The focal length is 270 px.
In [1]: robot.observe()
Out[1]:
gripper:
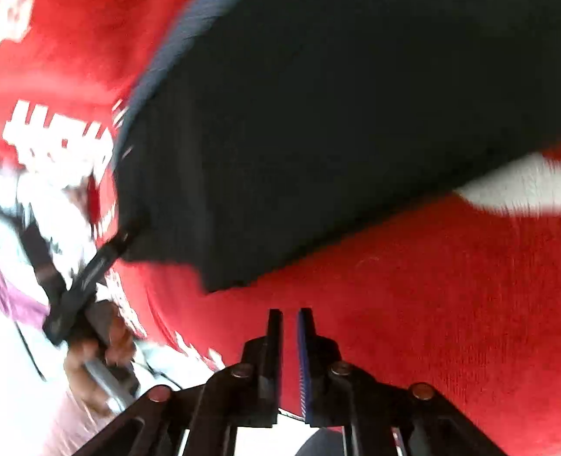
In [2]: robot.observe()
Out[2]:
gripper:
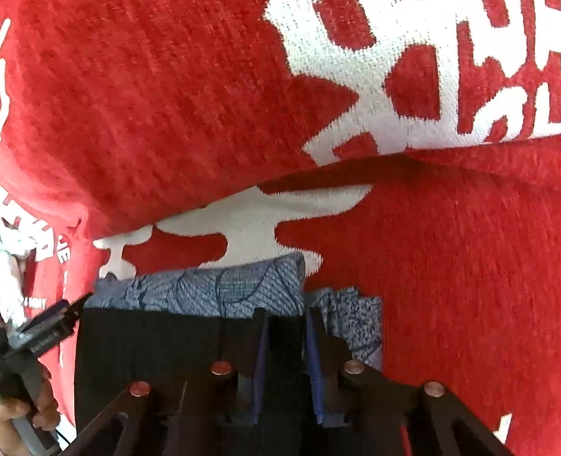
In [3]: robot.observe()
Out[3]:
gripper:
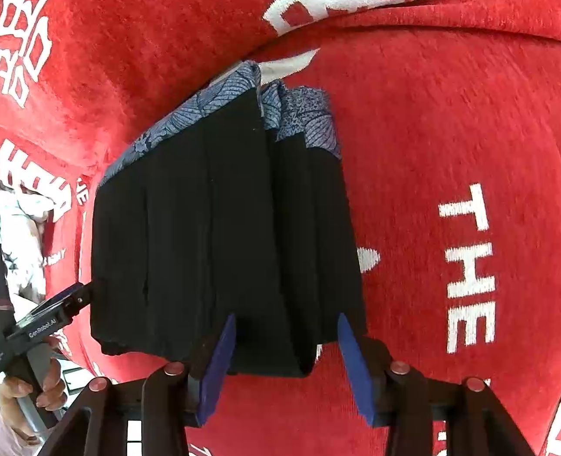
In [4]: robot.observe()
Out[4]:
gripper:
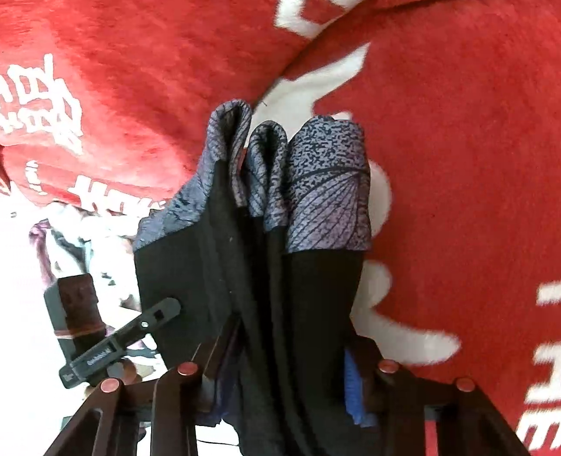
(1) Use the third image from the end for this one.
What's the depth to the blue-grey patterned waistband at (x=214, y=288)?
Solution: approximately 0.140 metres
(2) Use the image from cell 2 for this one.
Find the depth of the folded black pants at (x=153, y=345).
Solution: approximately 0.152 metres
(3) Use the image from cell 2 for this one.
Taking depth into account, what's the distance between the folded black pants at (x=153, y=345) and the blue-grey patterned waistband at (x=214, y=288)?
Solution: approximately 0.068 metres
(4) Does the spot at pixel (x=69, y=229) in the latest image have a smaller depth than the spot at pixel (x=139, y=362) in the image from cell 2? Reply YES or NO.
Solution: NO
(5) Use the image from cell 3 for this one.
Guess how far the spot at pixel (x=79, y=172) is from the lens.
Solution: approximately 0.475 metres
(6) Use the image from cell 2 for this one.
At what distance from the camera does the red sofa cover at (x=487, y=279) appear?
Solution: approximately 0.126 metres
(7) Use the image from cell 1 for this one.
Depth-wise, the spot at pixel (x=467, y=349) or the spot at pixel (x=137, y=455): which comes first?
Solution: the spot at pixel (x=137, y=455)
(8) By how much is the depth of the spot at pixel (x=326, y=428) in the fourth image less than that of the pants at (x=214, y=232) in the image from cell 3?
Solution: 0.066 metres
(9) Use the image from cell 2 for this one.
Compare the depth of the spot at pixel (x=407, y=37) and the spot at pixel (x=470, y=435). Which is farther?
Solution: the spot at pixel (x=407, y=37)
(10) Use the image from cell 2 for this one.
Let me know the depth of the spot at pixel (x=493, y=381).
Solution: approximately 0.105 metres
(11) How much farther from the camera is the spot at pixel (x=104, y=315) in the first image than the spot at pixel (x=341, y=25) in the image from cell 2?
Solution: 0.127 metres
